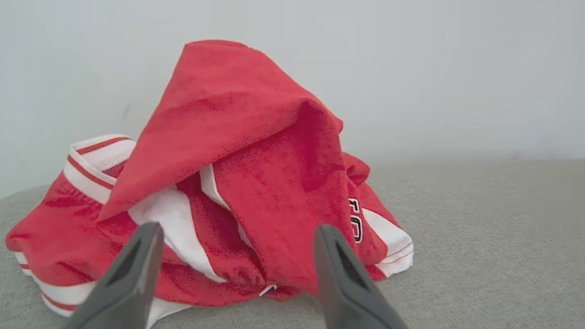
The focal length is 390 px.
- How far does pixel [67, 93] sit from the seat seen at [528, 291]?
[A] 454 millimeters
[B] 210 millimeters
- [A]
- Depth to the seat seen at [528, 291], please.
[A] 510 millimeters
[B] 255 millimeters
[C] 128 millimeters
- [B]
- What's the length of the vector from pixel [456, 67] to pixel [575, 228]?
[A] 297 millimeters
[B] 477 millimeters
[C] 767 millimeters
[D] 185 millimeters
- [A]
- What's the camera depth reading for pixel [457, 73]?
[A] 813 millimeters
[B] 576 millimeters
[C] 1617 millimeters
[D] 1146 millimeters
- [B]
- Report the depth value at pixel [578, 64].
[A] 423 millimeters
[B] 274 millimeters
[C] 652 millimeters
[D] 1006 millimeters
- [C]
